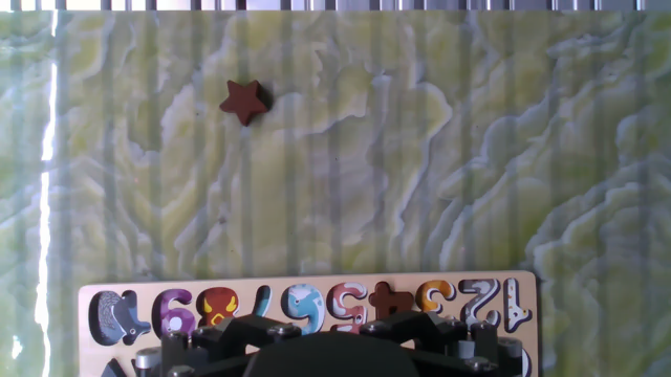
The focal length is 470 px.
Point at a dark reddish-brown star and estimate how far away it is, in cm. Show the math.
Position in the image: (243, 102)
Edges: (221, 103), (263, 103)
Apparent span = 263 − 221 = 42 px
Physical span ≈ 3.6 cm
Depth = focal length × physical span ÷ apparent span = 470 × 3.6 ÷ 42 = 40.3 cm
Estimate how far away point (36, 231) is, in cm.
41.8
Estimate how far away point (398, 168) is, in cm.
42.5
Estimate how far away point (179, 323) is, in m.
0.416
